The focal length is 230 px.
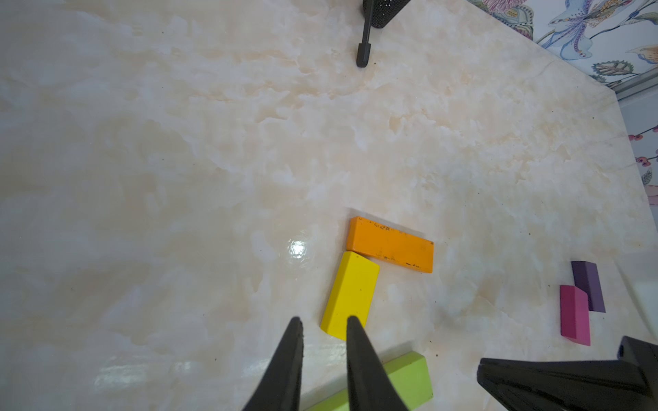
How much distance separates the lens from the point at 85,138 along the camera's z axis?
15.2 cm

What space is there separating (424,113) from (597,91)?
538mm

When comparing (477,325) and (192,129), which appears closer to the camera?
(192,129)

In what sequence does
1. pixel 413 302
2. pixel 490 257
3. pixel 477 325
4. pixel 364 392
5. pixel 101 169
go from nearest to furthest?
pixel 364 392 < pixel 101 169 < pixel 413 302 < pixel 477 325 < pixel 490 257

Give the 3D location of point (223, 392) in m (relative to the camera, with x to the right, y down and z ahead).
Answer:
(-0.067, 0.117, 0.150)

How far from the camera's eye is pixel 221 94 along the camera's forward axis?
0.631ft

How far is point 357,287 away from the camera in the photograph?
0.604 feet

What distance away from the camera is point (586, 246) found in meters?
0.35

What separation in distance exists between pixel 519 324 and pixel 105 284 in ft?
1.26

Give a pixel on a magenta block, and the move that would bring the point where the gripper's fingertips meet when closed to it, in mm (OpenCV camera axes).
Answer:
(573, 314), offset (304, 81, 187)

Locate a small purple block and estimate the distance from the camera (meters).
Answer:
(588, 284), 0.306 meters

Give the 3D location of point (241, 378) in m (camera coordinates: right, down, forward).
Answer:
(-0.057, 0.112, 0.155)

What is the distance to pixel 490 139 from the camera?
31.9cm

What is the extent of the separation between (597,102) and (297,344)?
75.8cm

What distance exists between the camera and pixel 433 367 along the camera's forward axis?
0.21m

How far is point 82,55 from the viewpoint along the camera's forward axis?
6.35 inches

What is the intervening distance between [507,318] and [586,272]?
0.530 ft

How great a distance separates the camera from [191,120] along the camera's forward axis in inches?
7.04

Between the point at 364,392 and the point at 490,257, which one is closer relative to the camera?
the point at 364,392
